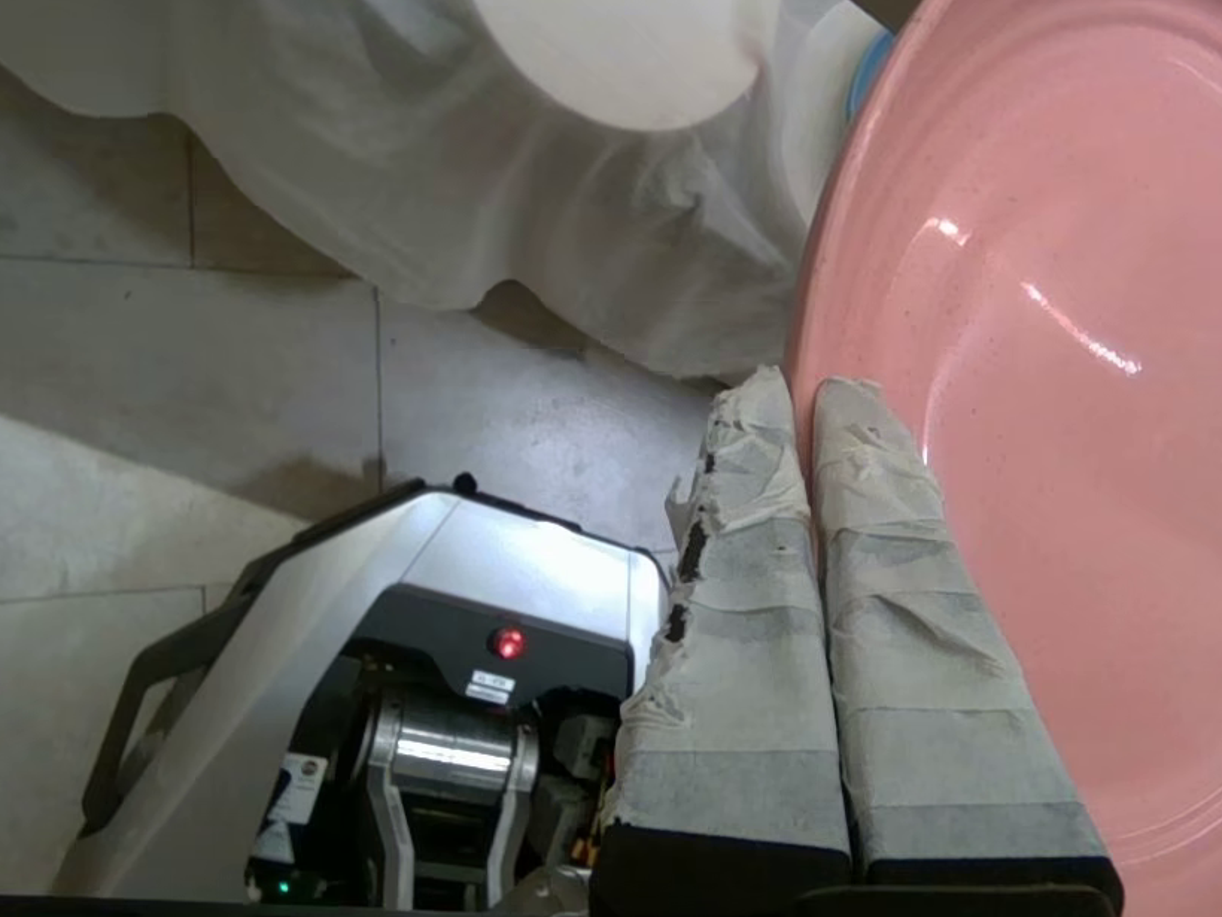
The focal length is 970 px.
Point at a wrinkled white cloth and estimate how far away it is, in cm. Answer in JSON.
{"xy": [292, 33], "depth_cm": 61.1}
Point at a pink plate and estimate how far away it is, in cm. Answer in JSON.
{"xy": [1167, 264], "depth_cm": 18.8}
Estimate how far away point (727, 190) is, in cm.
74.2
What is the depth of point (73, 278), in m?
0.928
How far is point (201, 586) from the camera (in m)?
0.999
